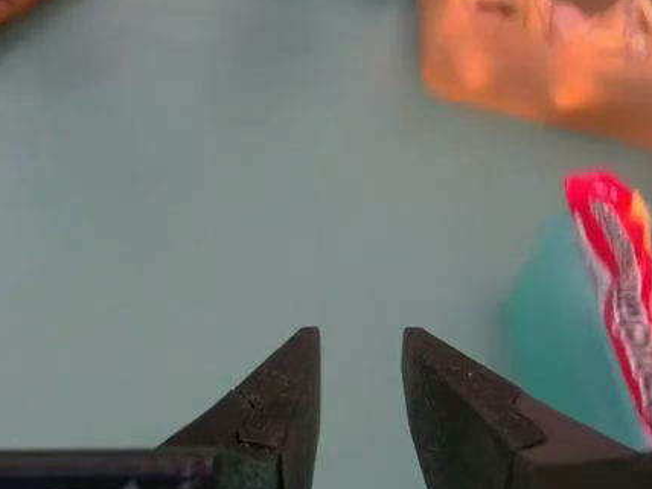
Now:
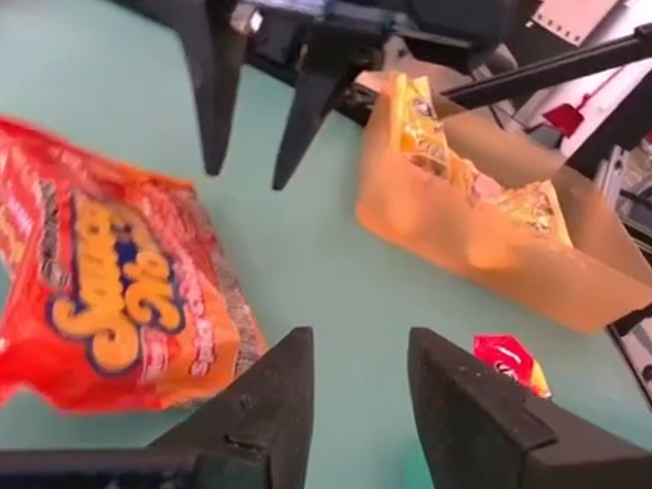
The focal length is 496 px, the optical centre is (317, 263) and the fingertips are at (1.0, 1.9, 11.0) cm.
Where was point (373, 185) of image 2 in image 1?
[436, 44]
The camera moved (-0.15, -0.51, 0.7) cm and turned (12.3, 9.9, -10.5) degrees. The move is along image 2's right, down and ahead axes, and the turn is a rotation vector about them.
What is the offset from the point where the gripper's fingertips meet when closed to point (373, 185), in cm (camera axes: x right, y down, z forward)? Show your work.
Match in image 1: (436, 44)
Lens distortion: small
Corrected for the turn = (436, 44) rotated by (-12.3, -9.9, 10.5) degrees = (369, 181)
Parallax in x = 369 - 373 = -4 px, too small to triangulate
Estimated depth: about 36.5 cm
Right of the camera = (x - centre x) * depth / focal length = (373 - 317) * 36.5 / 496 = 4.1 cm
Down from the camera = (y - centre y) * depth / focal length = (185 - 263) * 36.5 / 496 = -5.7 cm
Offset = (right, down, depth) - fingertips = (4.1, -5.7, 36.5) - (1.0, 1.9, 11.0) = (3.1, -7.6, 25.5) cm
Would closing now pinch that exact spot? no
